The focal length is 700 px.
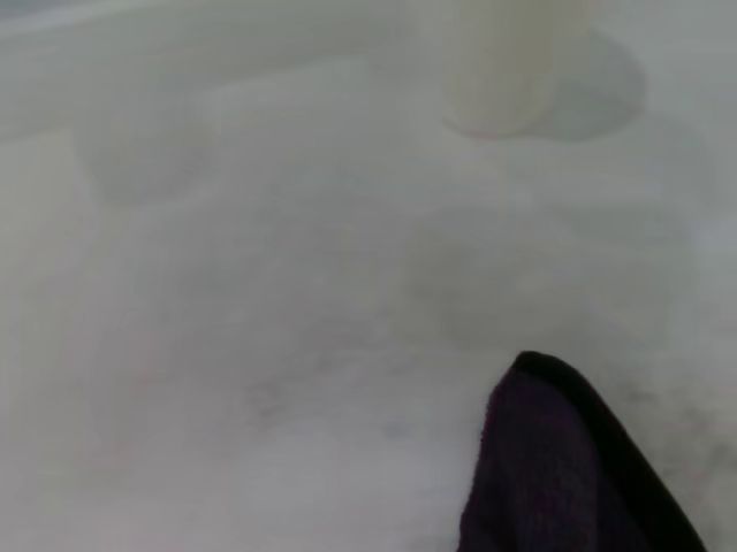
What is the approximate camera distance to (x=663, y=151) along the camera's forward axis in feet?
0.916

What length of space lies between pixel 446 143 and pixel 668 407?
0.132 metres

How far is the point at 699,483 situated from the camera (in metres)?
0.207

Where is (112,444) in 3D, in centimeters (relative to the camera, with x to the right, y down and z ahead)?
(-8.2, 5.2, 21.8)

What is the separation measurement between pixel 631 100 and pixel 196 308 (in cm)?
19.7

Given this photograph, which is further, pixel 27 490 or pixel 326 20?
pixel 326 20

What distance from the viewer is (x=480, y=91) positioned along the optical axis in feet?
0.900

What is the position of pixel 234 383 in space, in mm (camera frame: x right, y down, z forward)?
(-46, 35, 228)

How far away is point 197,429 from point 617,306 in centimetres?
14.5

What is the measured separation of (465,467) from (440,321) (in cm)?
5.1

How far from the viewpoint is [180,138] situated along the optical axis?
11.41 inches

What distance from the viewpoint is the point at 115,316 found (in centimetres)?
24.3

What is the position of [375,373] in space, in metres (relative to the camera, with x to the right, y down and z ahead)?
(0.000, 0.031, 0.229)

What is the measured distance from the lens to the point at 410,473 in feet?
0.690

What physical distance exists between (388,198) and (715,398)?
132 millimetres

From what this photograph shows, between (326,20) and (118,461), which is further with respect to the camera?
(326,20)

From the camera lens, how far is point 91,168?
28.2 cm

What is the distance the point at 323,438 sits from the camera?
0.712ft

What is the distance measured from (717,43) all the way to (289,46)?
19.2cm

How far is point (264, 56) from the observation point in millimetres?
317

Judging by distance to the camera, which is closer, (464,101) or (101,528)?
(101,528)
